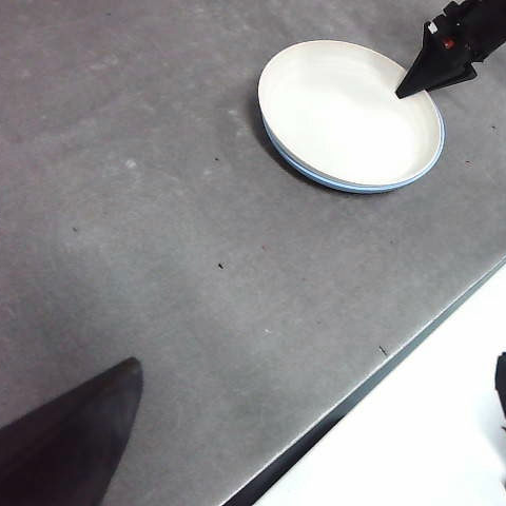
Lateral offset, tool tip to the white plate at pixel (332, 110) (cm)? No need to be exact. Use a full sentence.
Relative to the jaws, the side-to-side position of the white plate is 1 cm right.
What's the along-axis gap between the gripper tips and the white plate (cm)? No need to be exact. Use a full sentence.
Only counting the approach direction, the white plate is forward of the fingertip plane by 45 cm.
